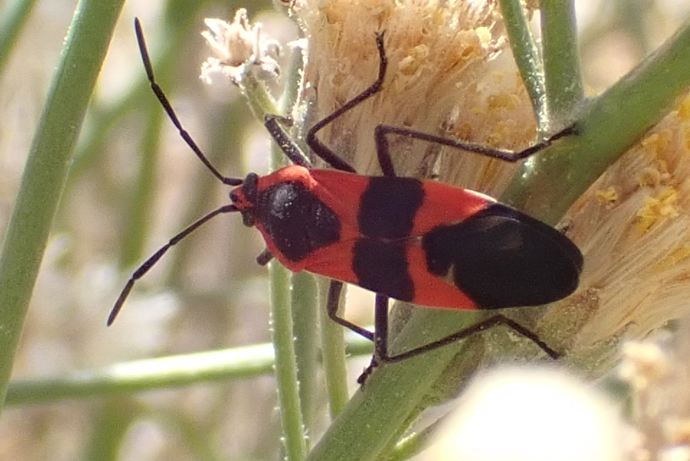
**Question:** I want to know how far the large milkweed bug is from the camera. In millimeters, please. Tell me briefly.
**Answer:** I'd estimate 50mm.

